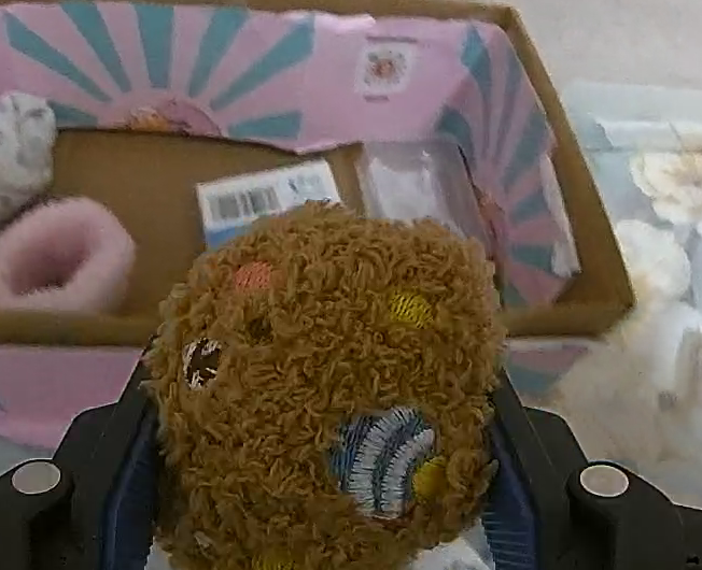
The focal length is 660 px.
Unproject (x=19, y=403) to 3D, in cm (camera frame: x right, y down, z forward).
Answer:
(-12.8, 4.9, 23.3)

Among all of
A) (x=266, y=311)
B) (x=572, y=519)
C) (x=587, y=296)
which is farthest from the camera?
(x=587, y=296)

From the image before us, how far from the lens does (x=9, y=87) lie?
0.949 feet

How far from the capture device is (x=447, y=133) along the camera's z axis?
1.118ft

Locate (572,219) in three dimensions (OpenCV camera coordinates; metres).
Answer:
(0.089, -0.025, 0.255)

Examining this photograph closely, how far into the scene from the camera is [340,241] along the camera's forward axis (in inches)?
4.26

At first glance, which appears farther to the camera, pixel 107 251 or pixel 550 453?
pixel 107 251

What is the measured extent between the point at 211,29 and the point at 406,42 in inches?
3.59

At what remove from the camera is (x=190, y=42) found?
288 millimetres

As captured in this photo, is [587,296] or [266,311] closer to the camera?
[266,311]

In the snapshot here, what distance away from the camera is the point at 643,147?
37.7 centimetres

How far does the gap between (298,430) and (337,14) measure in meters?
0.235

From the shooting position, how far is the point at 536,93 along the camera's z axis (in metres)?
0.274

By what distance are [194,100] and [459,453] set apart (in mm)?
265

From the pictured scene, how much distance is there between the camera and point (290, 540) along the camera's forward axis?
0.312 ft

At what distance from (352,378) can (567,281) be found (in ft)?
0.594

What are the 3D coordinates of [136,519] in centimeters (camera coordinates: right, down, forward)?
(-3.0, 3.4, 8.7)

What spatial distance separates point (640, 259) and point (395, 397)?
0.991ft

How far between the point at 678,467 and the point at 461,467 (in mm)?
246

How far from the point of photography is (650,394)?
1.009 feet

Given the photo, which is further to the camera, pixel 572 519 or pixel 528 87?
pixel 528 87

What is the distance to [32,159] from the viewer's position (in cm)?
28.8

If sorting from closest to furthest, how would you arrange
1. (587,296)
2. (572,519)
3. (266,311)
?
(572,519), (266,311), (587,296)
